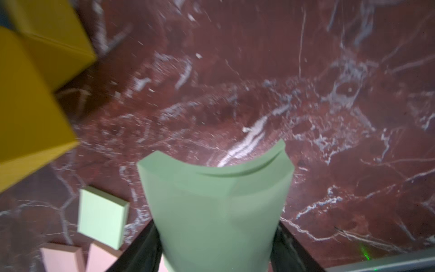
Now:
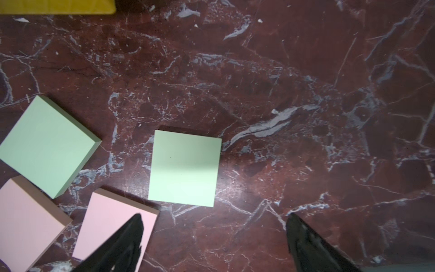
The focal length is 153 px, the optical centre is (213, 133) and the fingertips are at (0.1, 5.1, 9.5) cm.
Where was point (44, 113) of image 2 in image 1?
[90, 198]
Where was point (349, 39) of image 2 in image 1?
[298, 18]
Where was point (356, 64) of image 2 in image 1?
[318, 40]
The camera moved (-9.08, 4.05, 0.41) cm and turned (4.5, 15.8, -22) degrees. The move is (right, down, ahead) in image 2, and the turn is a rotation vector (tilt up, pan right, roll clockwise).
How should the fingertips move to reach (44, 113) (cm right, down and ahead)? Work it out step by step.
Same point in image 1: (90, 198)
Lens distortion: small
Without the rotation = (90, 198) rotated by (-4.5, -15.8, 22) degrees = (-37, 157)
Shift in x = -37 − 44 = -81 px
Pixels from centre = -37 − 213 = -250 px
Depth = (focal length × move right − pixels from centre × move ahead) / shift = (153 × (-9.08) − (-250) × 0.41) / (-81) = (-1389.24 − (-102.5)) / (-81) = -1286.74 / (-81) = 15.9 cm
Right of the camera ≈ -17.7 cm
Down from the camera ≈ -2.0 cm
Offset = (right, down, depth) − fingertips = (-17.7, -2.0, 15.9) − (0.1, 5.1, 9.5) = (-17.8, -7.1, 6.4) cm
Would the fingertips close on that exact spot? no
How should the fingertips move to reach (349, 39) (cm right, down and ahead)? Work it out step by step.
Same point in image 1: (298, 18)
Lens distortion: small
Without the rotation = (298, 18) rotated by (-4.5, -15.8, 22) degrees = (275, 74)
Shift in x = 275 − 349 = -74 px
Pixels from centre = 275 − 213 = 62 px
Depth = (focal length × move right − pixels from centre × move ahead) / shift = (153 × (-9.08) − 62 × 0.41) / (-74) = (-1389.24 − 25.42) / (-74) = -1414.66 / (-74) = 19.1 cm
Right of the camera ≈ 17.0 cm
Down from the camera ≈ -10.9 cm
Offset = (right, down, depth) − fingertips = (17.0, -10.9, 19.1) − (0.1, 5.1, 9.5) = (16.9, -16.0, 9.6) cm
Would the fingertips close on that exact spot? no
